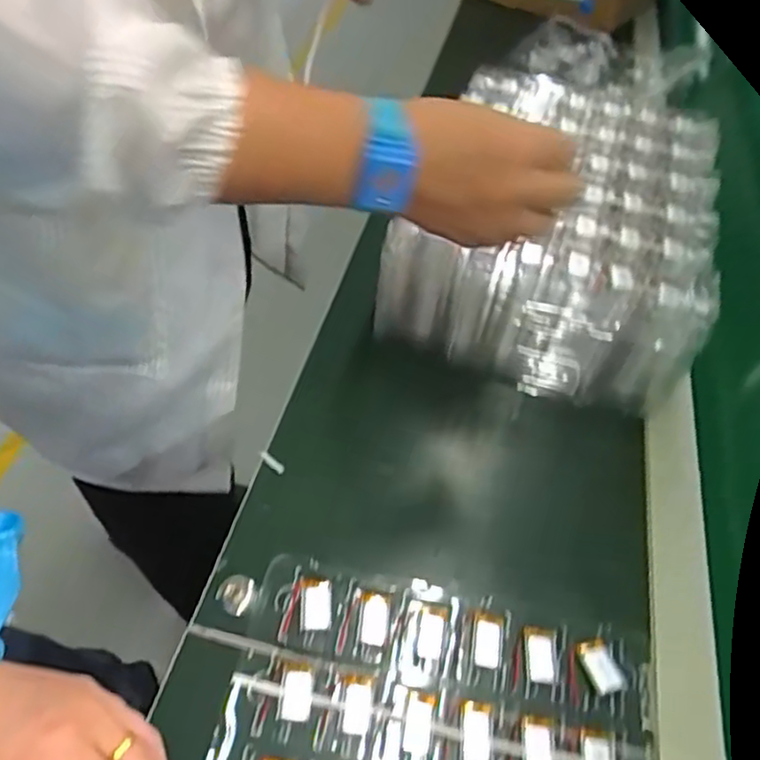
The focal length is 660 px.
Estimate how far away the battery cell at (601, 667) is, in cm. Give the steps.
Opposite edges: (585, 641), (614, 693)
Physical span ≈ 3.8 cm
Apparent span = √((614 − 585)² + (693 − 641)²) = 60 px
Distance = focal length × physical span ÷ apparent span = 660 × 3.8 ÷ 60 = 41.8 cm
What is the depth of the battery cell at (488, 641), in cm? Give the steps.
Opposite edges: (489, 614), (486, 669)
Physical span ≈ 3.6 cm
Apparent span = √((489 − 486)² + (669 − 614)²) = 55 px
Distance = focal length × physical span ÷ apparent span = 660 × 3.6 ÷ 55 = 43.2 cm
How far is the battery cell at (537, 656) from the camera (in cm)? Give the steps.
Opposite edges: (538, 628), (540, 684)
Physical span ≈ 3.6 cm
Apparent span = √((540 − 538)² + (684 − 628)²) = 56 px
Distance = focal length × physical span ÷ apparent span = 660 × 3.6 ÷ 56 = 42.4 cm
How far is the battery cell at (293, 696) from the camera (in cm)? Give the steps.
Opposite edges: (299, 665), (294, 722)
Physical span ≈ 3.5 cm
Apparent span = √((299 − 294)² + (722 − 665)²) = 57 px
Distance = focal length × physical span ÷ apparent span = 660 × 3.5 ÷ 57 = 40.5 cm
